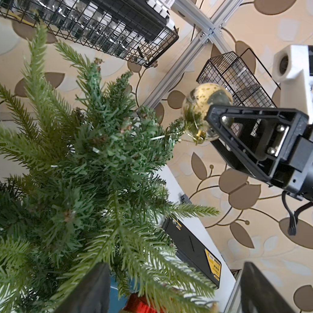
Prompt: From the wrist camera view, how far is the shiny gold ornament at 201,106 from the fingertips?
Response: 154 millimetres

